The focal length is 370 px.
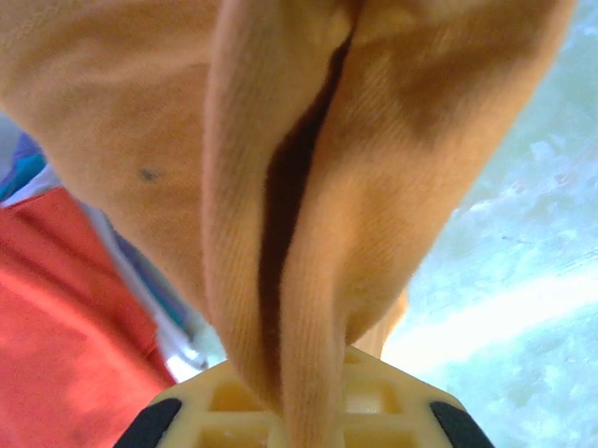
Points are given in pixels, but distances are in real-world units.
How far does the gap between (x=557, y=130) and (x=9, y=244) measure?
37.8cm

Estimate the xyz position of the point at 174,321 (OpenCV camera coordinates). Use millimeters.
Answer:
(-100, 78, 292)

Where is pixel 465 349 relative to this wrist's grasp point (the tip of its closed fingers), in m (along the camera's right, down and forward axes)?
(0.131, 0.070, 0.194)

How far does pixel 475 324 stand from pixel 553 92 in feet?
0.597

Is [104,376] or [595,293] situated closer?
[104,376]

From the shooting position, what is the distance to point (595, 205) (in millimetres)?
268

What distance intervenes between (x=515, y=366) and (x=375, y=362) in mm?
272

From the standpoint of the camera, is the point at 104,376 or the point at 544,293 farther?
the point at 544,293

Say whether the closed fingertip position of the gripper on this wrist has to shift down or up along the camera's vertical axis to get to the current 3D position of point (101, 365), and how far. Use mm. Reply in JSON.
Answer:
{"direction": "down", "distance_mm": 65}

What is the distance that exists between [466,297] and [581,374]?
105 mm

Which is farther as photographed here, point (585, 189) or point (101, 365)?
point (585, 189)

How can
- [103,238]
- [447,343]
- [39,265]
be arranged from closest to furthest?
[39,265], [103,238], [447,343]

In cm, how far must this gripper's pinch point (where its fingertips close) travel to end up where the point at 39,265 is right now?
21.0

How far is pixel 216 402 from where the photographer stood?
0.067 metres

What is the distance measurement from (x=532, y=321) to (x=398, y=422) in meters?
0.281

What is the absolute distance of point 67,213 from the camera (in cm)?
24.4

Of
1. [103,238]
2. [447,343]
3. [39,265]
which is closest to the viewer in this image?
[39,265]

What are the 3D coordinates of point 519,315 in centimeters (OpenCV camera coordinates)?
(17.1, 7.1, 28.2)

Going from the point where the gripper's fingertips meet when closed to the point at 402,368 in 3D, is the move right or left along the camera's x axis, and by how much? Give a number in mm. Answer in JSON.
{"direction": "right", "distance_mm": 83}

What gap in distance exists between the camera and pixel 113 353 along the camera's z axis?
0.783 feet

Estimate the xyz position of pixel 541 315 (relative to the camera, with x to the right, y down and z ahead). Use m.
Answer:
(0.187, 0.071, 0.280)

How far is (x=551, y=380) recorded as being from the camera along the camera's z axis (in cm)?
28.3

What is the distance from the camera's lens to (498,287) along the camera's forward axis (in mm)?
282

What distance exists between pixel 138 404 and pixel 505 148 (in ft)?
1.044

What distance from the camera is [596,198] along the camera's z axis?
267 mm

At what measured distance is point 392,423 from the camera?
58 mm

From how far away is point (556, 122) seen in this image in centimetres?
26.6
